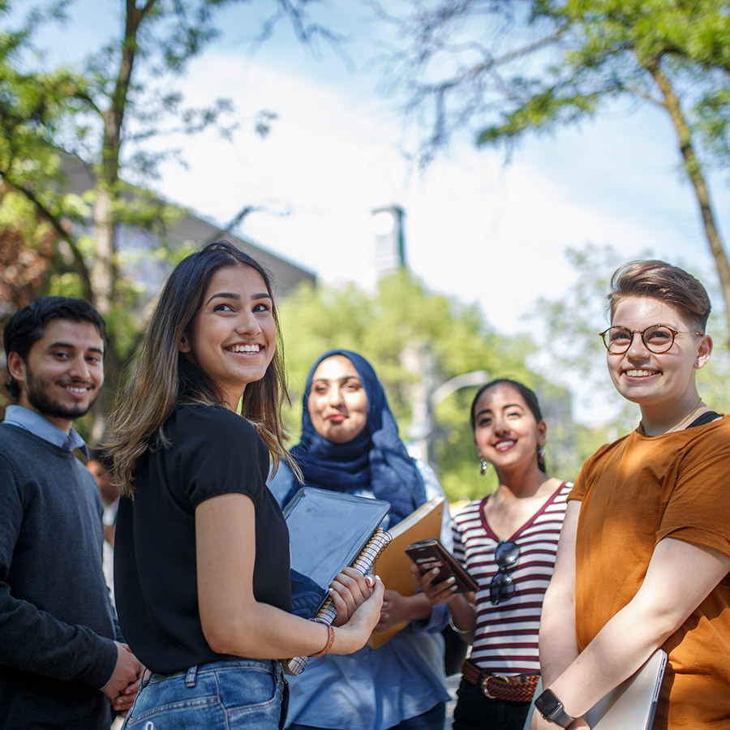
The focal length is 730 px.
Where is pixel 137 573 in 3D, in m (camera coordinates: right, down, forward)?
(-0.54, 0.49, 1.72)

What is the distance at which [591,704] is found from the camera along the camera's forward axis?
184cm

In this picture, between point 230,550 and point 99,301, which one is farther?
point 99,301

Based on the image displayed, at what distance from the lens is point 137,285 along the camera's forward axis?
33.5 feet

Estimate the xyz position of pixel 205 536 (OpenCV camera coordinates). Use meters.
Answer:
(-0.33, 0.35, 1.51)

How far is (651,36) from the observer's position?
5.73 metres

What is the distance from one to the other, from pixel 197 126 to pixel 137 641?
6.66 metres

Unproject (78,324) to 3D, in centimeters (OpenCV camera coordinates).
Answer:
(-116, -17, 295)

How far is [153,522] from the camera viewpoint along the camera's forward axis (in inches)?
63.7

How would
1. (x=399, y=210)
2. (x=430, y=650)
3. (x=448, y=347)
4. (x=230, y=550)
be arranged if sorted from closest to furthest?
(x=230, y=550), (x=430, y=650), (x=448, y=347), (x=399, y=210)

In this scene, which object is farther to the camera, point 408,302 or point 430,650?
point 408,302

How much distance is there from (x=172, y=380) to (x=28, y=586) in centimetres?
109

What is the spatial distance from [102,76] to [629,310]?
631cm

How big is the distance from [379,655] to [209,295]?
1.80m

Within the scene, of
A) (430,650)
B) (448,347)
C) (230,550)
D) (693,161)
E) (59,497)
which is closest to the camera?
(230,550)

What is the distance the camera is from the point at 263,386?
2123mm

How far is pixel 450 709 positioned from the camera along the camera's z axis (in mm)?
5570

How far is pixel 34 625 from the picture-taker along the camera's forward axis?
217 cm

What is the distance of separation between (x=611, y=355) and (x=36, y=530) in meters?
1.91

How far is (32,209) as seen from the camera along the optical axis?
7844 mm

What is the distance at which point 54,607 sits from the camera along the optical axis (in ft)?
7.81

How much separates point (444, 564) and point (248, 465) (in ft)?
4.40

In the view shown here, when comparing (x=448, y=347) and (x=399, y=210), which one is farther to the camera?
(x=399, y=210)
